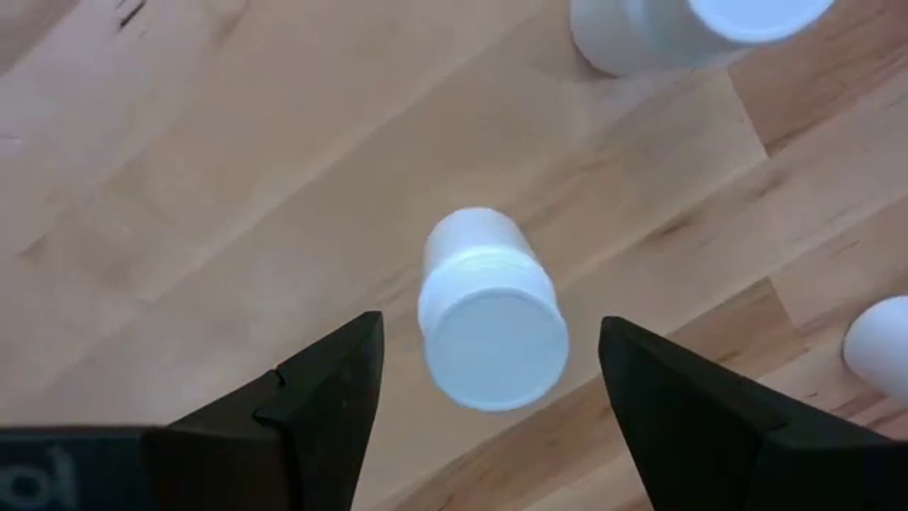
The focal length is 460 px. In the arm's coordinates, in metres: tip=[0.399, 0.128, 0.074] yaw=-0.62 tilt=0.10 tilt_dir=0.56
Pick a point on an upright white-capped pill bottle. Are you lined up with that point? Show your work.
Upright white-capped pill bottle: pixel (490, 320)
Going straight down, the gripper lands at: (499, 338)
Offset right in the picture ≈ -0.002 m
Offset up in the picture ≈ 0.005 m
Picture right, in the arm's axes = (cos(yaw), sin(yaw)) = (cos(-0.62), sin(-0.62)) = (0.814, -0.581)
Picture up, in the arm's axes = (-sin(yaw), cos(yaw)) = (0.581, 0.814)
Move = offset right * picture right + offset up * picture up = -0.002 * (0.814, -0.581) + 0.005 * (0.581, 0.814) = (0.001, 0.005) m
Goal = tip + move = (0.399, 0.128) + (0.001, 0.005) = (0.400, 0.133) m
Length of the move = sqrt(0.001^2 + 0.005^2) = 0.005 m
Lined up (within 0.02 m)? 0.005 < 0.02, so yes
